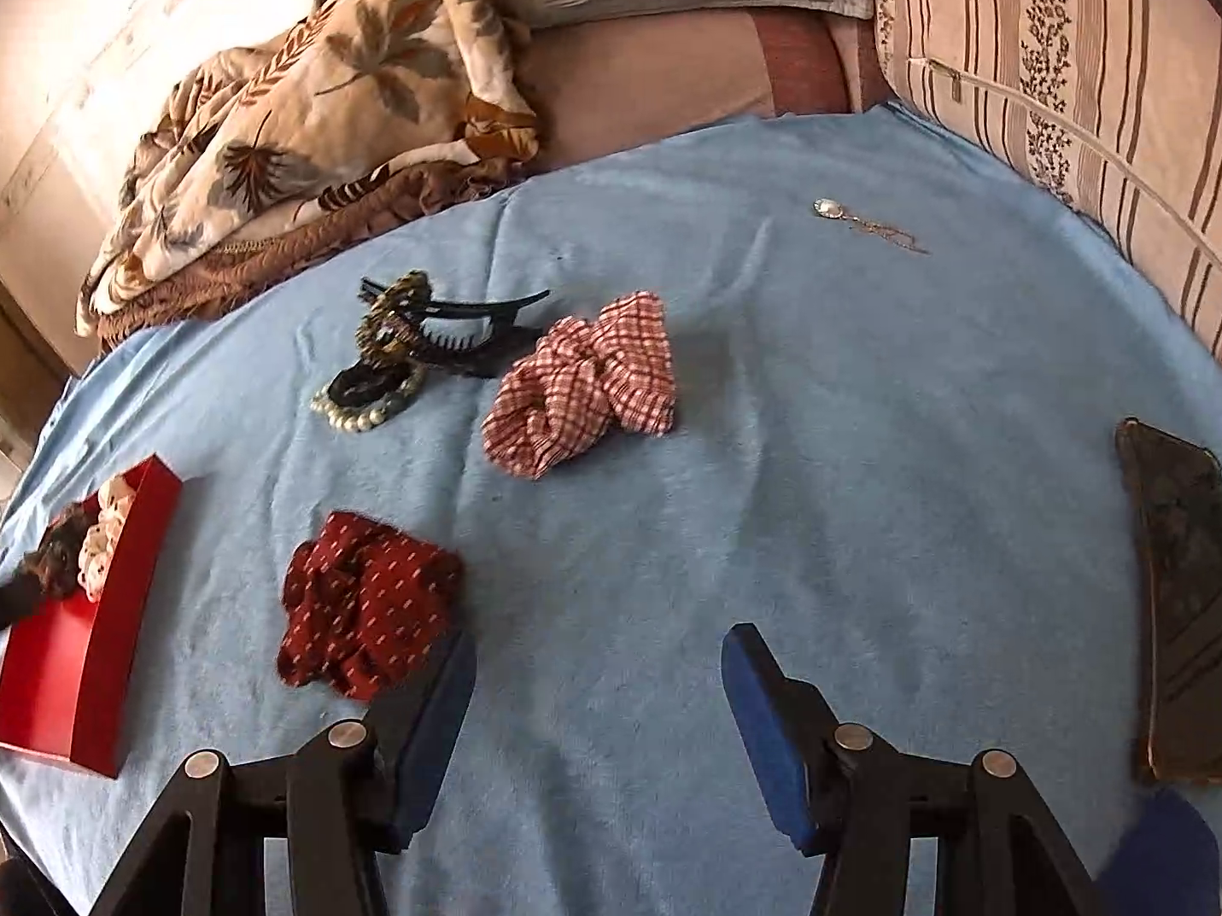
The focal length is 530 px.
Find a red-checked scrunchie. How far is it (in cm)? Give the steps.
Location: (589, 373)
Edge pixels: (484, 421), (671, 355)
Size in pixels = √((671 - 484)² + (421 - 355)²) = 198 px
True size ≈ 8.3 cm
Distance = focal length · true size / size in pixels = 530 · 8.3 / 198 = 22.2 cm
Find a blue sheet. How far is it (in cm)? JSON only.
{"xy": [884, 477], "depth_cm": 18.0}
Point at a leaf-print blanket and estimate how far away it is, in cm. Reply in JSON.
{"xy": [385, 111], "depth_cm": 38.1}
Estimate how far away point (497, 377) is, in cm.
27.6
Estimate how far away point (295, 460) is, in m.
0.284
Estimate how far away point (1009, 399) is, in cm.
18.1
